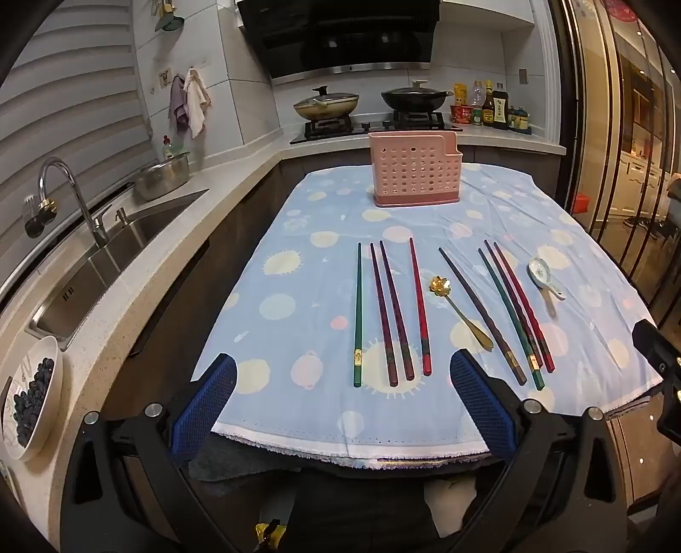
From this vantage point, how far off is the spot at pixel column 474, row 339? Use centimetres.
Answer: 24.7 centimetres
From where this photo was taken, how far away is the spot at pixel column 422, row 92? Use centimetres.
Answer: 91.3 centimetres
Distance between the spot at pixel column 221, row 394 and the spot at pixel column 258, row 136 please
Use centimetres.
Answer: 125.3 centimetres
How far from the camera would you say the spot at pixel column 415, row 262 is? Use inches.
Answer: 14.1 inches
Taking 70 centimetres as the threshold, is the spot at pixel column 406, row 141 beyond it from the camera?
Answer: No
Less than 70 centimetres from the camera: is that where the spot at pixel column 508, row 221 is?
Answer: Yes
